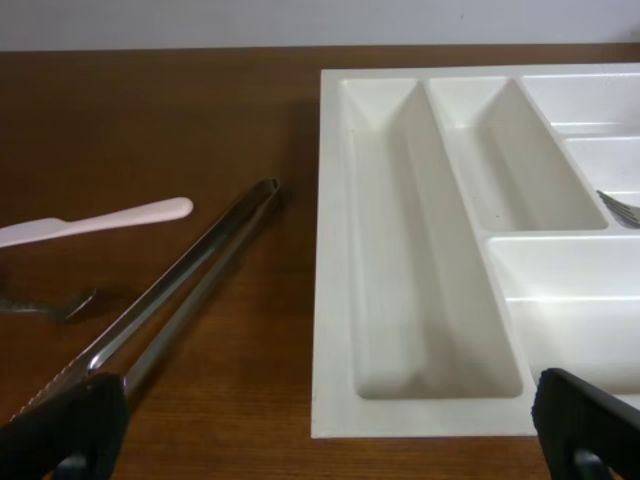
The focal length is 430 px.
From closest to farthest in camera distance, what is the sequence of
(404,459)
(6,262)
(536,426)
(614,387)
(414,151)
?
(536,426) < (404,459) < (614,387) < (6,262) < (414,151)

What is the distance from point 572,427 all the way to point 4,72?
680 millimetres

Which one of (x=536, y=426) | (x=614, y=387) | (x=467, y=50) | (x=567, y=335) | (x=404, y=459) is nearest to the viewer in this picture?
(x=536, y=426)

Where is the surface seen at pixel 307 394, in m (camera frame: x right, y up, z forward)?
(-0.007, -0.084, 0.235)

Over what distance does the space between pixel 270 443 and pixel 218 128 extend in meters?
0.309

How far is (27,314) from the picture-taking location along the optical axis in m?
0.282

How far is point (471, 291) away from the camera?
0.243 m

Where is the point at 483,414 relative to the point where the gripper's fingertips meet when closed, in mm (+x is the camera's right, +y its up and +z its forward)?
(67, -39, 83)

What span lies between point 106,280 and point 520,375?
0.858 feet

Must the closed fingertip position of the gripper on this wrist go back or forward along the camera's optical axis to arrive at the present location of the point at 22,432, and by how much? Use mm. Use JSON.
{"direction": "back", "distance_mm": 27}

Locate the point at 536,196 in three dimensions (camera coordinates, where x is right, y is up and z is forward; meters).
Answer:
(0.164, 0.033, 0.322)

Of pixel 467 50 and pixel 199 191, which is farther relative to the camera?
pixel 467 50

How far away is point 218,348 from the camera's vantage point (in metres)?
0.258

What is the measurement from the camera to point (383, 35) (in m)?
0.551

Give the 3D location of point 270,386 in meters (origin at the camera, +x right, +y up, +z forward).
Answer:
(-0.027, -0.081, 0.240)

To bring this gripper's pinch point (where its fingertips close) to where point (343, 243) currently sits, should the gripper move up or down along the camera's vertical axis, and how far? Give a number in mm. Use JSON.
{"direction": "up", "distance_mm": 32}

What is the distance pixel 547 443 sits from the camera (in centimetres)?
8.9

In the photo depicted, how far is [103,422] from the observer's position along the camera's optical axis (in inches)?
3.46

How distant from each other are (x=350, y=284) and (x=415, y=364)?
6.4cm

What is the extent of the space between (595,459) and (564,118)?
40.8cm

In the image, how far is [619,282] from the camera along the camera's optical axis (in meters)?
0.261

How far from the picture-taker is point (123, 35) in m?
0.562

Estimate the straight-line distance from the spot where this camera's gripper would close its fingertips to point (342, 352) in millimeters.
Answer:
106

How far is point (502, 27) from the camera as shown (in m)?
0.540

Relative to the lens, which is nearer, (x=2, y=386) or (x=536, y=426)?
(x=536, y=426)

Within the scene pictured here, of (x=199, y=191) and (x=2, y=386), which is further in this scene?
(x=199, y=191)

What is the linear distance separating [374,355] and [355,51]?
16.93 inches
